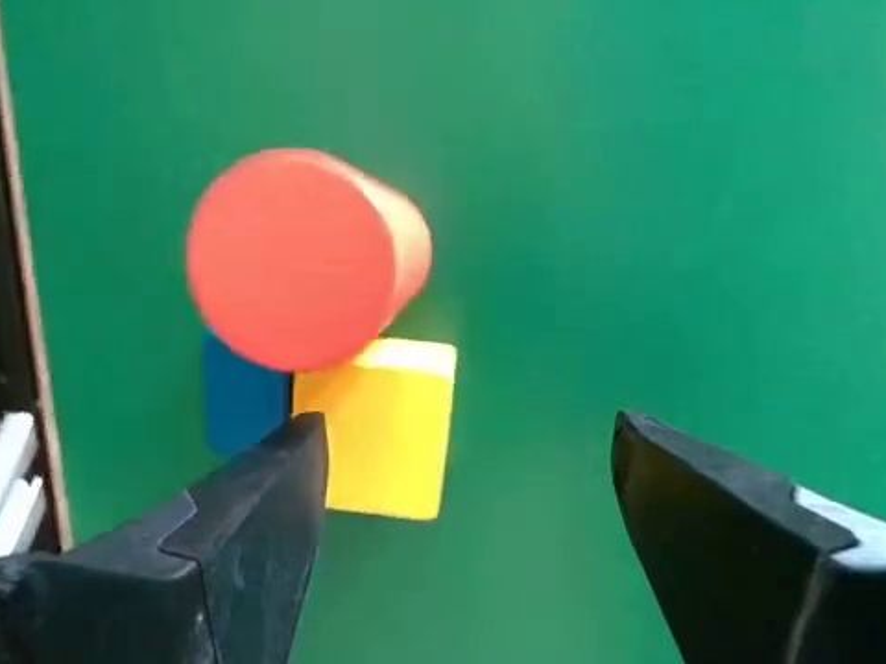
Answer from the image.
<question>Is it correct to say that the blue block located at (x=246, y=388) sits nearer to the camera than the orange cylinder located at (x=307, y=240)?</question>
<answer>no</answer>
<question>Were the orange cylinder located at (x=307, y=240) exchanged with an item placed at the very middle of the picture, in which direction, left or right, would the item be carried?</question>
<answer>left</answer>
<question>For someone standing behind the camera and facing the same way, is the yellow block located at (x=381, y=395) to their right or left of the blue block located at (x=246, y=388)?</question>
<answer>right</answer>
<question>Which edge of the image, left or right, should be trimmed inward to remove the blue block located at (x=246, y=388) while keeping the yellow block located at (x=381, y=395)?</question>
<answer>left</answer>
<question>To reach the orange cylinder located at (x=307, y=240) from the image centre, should the gripper move towards or away from the image's left edge?</question>
<answer>towards</answer>
